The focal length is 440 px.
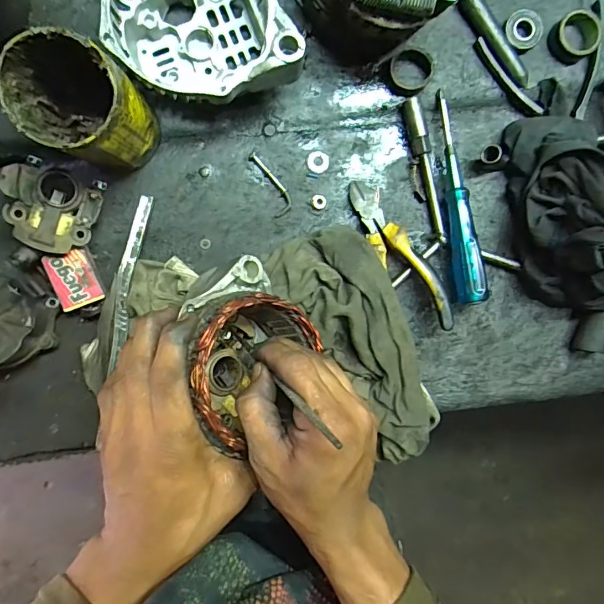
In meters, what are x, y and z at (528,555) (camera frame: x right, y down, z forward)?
(0.712, 0.796, 1.387)

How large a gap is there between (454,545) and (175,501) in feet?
4.583

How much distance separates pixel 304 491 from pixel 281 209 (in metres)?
0.250

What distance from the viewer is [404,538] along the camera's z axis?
1.331 metres

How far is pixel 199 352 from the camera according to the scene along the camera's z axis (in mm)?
284

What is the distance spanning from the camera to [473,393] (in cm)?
43.4

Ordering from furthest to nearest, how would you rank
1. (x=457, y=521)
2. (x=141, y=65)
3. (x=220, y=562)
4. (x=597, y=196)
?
(x=457, y=521)
(x=141, y=65)
(x=597, y=196)
(x=220, y=562)

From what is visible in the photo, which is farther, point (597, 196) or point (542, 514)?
point (542, 514)

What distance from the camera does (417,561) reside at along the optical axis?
4.467ft

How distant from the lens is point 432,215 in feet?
1.363

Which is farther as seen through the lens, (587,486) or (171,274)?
(587,486)

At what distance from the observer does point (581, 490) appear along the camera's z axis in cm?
141.6

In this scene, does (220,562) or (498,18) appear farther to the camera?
(498,18)

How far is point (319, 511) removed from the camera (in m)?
0.267

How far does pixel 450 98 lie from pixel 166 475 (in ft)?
1.301

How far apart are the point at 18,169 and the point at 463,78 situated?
15.86 inches

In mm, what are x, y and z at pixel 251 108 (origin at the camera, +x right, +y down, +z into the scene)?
(-46, -176, 400)

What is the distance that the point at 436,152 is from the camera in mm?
422

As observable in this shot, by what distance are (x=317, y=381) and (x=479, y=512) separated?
1.392 m

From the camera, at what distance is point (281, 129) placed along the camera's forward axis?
16.01 inches

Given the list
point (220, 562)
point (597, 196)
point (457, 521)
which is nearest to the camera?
point (220, 562)

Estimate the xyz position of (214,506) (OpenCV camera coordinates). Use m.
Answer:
(-0.057, 0.135, 0.293)

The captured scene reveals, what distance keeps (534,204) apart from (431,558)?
1.332m
